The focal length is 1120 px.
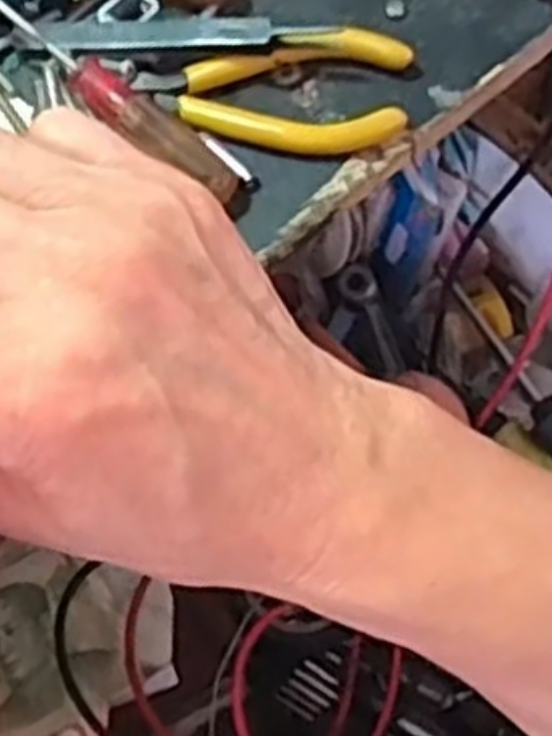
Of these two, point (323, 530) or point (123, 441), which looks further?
point (323, 530)

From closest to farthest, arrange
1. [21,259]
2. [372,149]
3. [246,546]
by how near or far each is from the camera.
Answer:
[21,259], [246,546], [372,149]

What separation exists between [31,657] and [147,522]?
0.605ft

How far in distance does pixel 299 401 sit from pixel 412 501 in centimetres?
3.7

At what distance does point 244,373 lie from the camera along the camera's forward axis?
256mm

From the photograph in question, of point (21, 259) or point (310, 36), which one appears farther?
point (310, 36)

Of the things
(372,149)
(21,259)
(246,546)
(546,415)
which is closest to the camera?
(21,259)

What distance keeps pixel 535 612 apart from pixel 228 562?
0.08 m

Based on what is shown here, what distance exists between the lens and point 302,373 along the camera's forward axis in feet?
0.89

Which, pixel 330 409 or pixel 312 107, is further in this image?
pixel 312 107

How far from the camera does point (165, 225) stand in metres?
0.25

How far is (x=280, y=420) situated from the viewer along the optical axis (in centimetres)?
26.1

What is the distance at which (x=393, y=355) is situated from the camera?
49.0cm

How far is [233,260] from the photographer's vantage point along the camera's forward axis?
0.884 feet

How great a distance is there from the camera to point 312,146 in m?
0.33

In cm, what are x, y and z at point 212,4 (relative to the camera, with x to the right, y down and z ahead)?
(-2.0, -11.3, 34.2)

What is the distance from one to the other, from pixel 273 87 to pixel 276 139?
0.067ft

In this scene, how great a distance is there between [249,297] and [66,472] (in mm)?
63

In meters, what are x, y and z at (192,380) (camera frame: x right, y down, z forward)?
(-0.018, 0.002, 0.245)

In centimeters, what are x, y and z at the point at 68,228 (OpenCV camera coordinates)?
(-4.4, -3.0, 23.7)

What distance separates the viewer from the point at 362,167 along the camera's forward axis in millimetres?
325

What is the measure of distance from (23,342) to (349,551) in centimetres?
9.3

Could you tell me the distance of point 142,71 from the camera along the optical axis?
33.7cm
